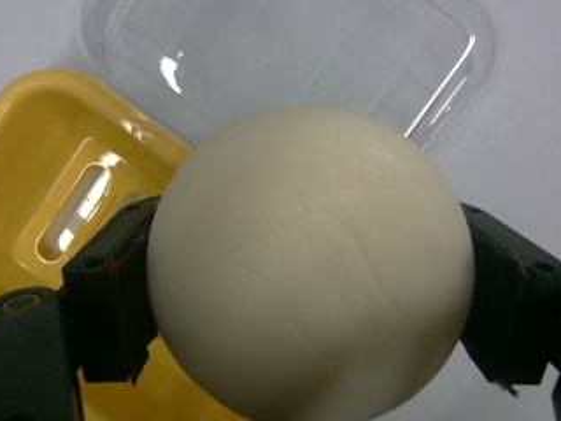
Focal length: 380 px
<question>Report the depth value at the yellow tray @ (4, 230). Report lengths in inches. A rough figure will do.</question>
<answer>5 in</answer>
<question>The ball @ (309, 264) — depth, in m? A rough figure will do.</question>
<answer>0.07 m</answer>
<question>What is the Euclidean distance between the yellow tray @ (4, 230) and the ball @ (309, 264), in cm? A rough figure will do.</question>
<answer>13 cm</answer>
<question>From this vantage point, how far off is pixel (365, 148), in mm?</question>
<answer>71 mm</answer>
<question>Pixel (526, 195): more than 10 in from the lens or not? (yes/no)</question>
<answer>no</answer>
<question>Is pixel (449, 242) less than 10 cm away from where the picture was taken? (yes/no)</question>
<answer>yes</answer>
